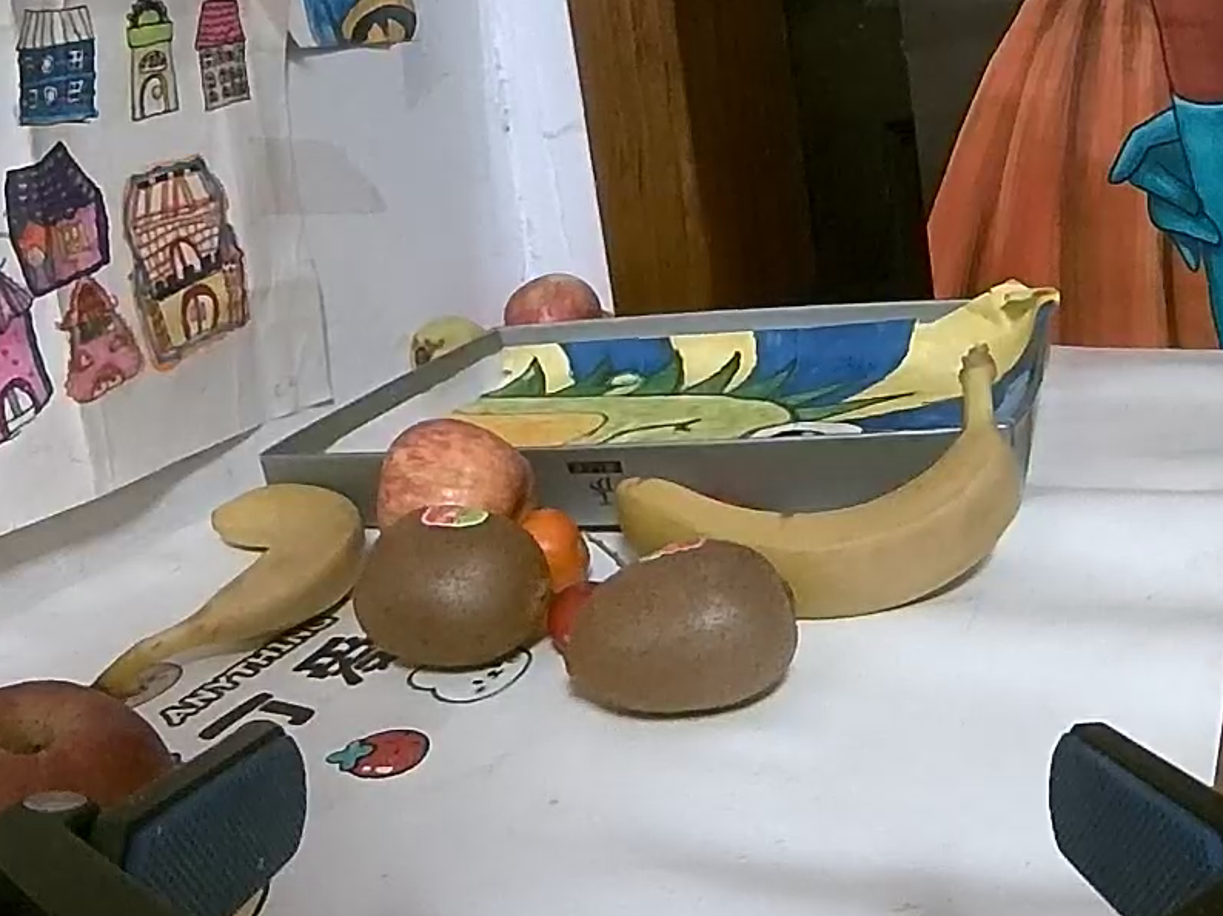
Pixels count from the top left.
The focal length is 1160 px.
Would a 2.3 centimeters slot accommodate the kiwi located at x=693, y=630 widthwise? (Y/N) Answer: N.
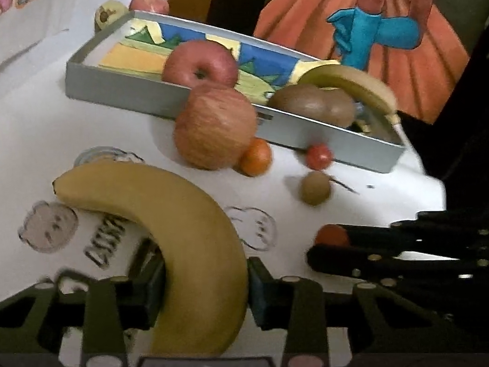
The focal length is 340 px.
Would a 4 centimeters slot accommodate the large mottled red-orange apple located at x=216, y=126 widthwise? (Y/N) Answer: N.
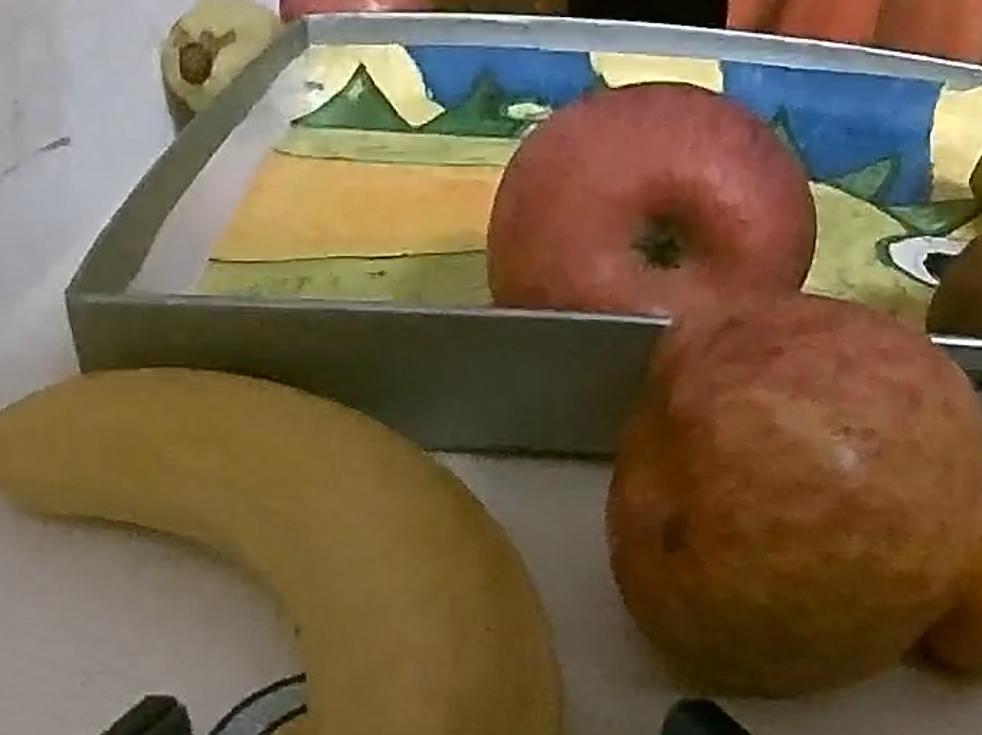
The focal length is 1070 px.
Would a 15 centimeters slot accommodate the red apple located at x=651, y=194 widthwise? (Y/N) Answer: Y.
